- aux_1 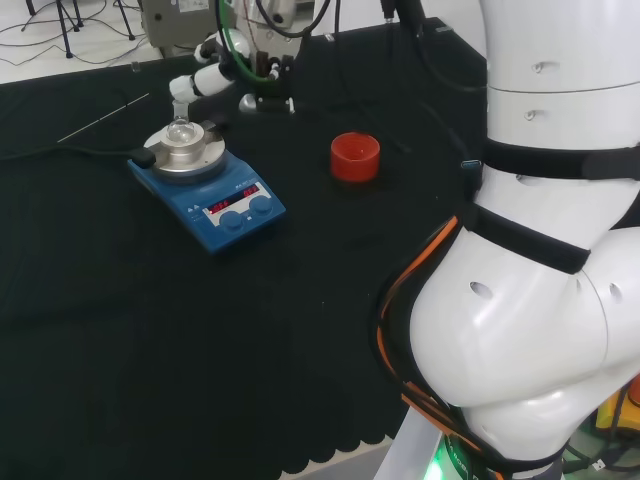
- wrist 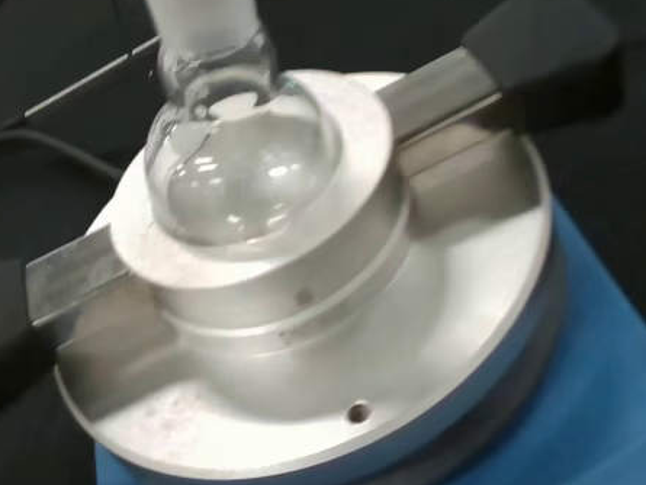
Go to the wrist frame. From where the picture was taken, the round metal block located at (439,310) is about 22 centimeters away.
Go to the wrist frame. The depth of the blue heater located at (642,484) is 21 centimeters.
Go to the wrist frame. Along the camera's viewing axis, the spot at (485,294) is 22 centimeters out.
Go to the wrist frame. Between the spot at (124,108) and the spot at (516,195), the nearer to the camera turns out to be the spot at (516,195).
